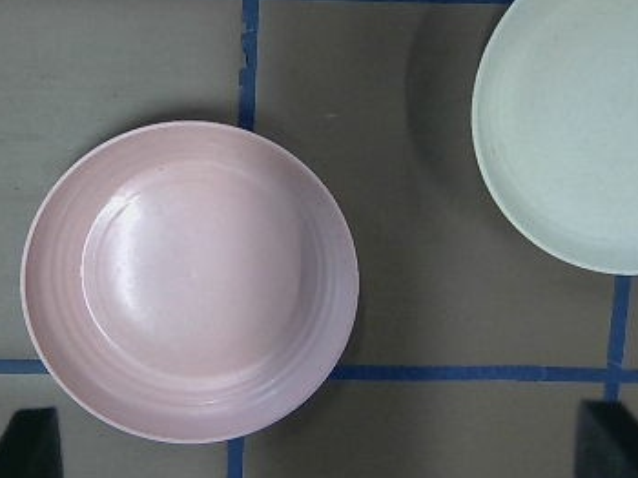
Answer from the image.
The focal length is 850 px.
> For a 6 in opening, is the pink plate at (192,281) narrow enough? Return a boolean.
false
